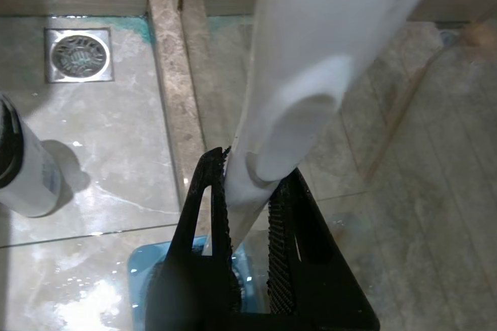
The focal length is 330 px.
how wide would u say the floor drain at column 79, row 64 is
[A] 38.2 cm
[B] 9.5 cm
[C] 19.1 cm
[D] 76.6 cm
B
